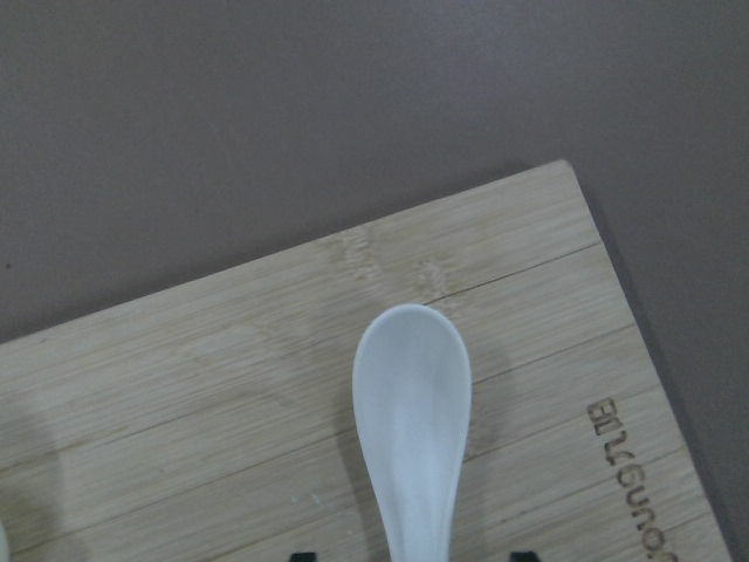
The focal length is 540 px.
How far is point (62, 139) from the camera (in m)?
0.199
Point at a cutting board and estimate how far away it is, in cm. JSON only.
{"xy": [178, 420], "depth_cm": 17.4}
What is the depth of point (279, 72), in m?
0.210
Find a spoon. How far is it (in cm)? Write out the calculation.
Pixel: (412, 368)
Edges: (358, 433), (466, 433)
Apparent size = 466 − 358 = 108 px
Actual size ≈ 3.3 cm
Depth = focal length × actual size / apparent size = 540 × 3.3 / 108 = 16.5 cm
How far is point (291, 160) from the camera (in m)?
0.205
